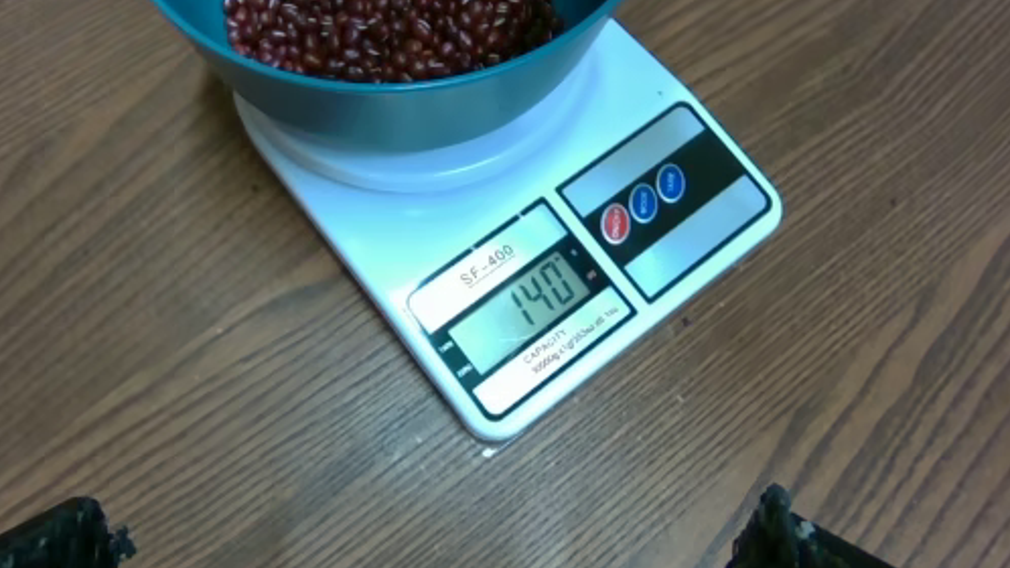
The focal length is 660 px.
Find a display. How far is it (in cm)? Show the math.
Location: (544, 293)
Edges: (464, 352), (573, 271)
Size in the image = √((573 − 464)² + (352 − 271)²) = 136 px
Actual size ≈ 5.0 cm
Depth = focal length × actual size ÷ size in the image = 660 × 5.0 ÷ 136 = 24.3 cm
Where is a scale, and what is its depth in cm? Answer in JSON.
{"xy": [576, 218], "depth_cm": 24.7}
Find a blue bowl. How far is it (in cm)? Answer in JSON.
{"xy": [418, 116], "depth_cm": 18.8}
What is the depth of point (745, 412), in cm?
24.3
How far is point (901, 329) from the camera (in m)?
0.253
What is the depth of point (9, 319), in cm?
25.6
